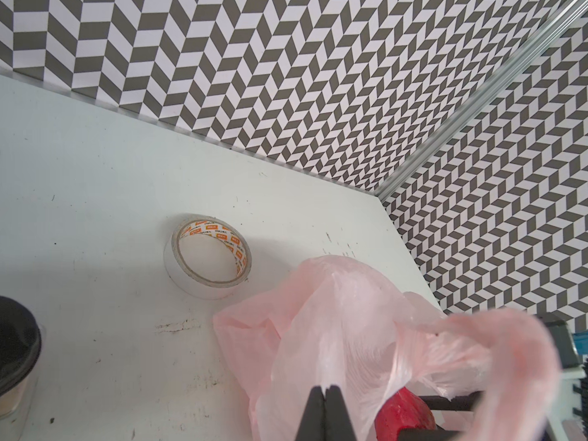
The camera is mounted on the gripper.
[request] In three-dimensional space, how far apart are pixel 30,145 and pixel 572,225? Tell me briefly.
[reply] Roughly 84.5 centimeters in a straight line.
[request] Compare the depth of pixel 11,296 and pixel 396,248. Which is farther? Answer in a sentence.
[reply] It's pixel 396,248.
[request] Pixel 352,225 and pixel 37,48: distance? Tell me briefly.
[reply] 51.7 centimeters
[request] How much more distant from the viewpoint is pixel 30,145 than pixel 168,374? Answer in a sentence.
[reply] Depth difference is 5.3 centimeters.
[request] depth check: pixel 37,48 vs pixel 352,225, which is farther
Answer in a sentence.
[reply] The more distant is pixel 352,225.
[request] Is pixel 572,225 in excess of 23 centimeters from the lens? (Y/N)
[reply] Y
